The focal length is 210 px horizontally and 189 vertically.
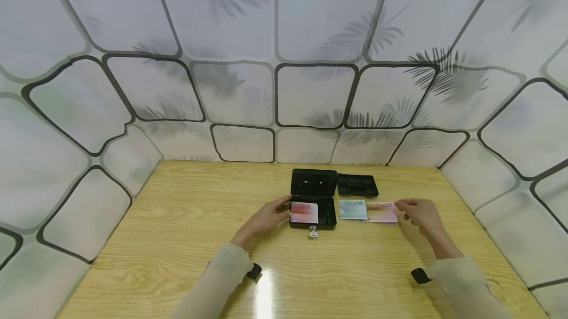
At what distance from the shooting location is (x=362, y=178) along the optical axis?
2.247 ft

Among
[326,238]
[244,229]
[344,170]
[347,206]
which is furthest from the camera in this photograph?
[344,170]

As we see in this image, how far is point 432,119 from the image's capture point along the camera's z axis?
1.984 feet

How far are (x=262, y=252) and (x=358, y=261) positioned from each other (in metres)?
0.232

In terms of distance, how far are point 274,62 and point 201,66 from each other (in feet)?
0.533

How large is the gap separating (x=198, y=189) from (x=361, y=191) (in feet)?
1.642

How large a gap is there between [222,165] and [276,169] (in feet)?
0.618

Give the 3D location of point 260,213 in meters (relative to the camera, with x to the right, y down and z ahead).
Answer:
(-0.054, 0.146, 0.517)

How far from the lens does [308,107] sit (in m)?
0.562

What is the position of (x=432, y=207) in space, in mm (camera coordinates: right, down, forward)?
(346, 123, 494)

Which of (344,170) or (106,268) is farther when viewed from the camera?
(344,170)

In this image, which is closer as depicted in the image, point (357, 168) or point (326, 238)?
point (326, 238)

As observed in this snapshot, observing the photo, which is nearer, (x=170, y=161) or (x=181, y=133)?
(x=181, y=133)

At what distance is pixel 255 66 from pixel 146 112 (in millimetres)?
338

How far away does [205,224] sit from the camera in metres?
0.574

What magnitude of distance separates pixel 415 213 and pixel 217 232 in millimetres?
489

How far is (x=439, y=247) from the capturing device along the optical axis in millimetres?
426

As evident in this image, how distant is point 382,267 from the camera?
50.3cm

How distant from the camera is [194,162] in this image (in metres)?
0.744

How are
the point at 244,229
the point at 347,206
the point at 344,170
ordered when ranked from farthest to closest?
1. the point at 344,170
2. the point at 347,206
3. the point at 244,229

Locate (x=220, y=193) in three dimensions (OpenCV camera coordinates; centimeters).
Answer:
(-19.1, 11.6, 64.9)

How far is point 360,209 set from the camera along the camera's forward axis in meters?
0.605

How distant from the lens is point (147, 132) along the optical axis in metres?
0.626
